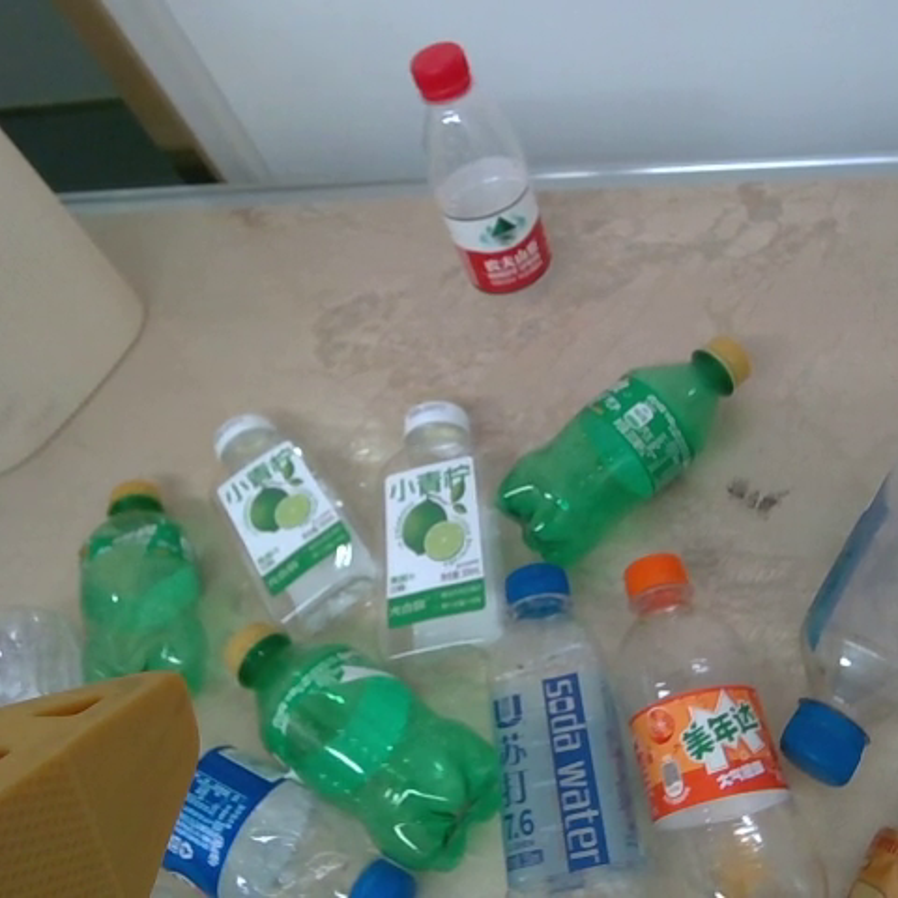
Input: Estimate how much forward motion is left before the fingertips draw level with the green bottle at (646, 429).
Output: 27.4 centimeters
Input: From the tips of the fingers, how far forward along the approach axis is the orange label at (704, 747)?
Output: 13.5 centimeters
Input: Camera view: the orange label at (704, 747) left or right of the gripper?
Output: right
Input: distance left right from fingers to the blue-capped bottle at (571, 837)?
Output: right: 0.4 centimeters
Input: What is the distance between the camera and the blue-capped bottle at (571, 837)?
Output: 28.2 centimeters
Input: Robot, how far are your fingertips from the soda bottle at (734, 840)?
Output: 22.5 centimeters
Input: Which way, and how far, should the hand shift sideways to be centered on the green bottle at (646, 429)?
Output: right: 4.2 centimeters
